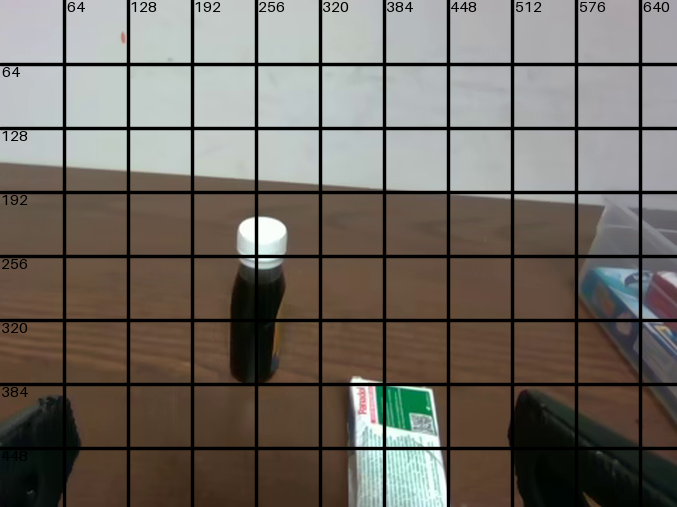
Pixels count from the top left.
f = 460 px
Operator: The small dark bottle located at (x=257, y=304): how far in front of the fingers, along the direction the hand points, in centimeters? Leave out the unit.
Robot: 17.0
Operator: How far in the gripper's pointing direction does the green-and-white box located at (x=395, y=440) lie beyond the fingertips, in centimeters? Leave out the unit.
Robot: 10.8
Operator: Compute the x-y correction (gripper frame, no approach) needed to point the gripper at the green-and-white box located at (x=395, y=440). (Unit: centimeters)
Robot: 6.2 right / 12.8 down
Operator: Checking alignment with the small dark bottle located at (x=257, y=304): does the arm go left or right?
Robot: left
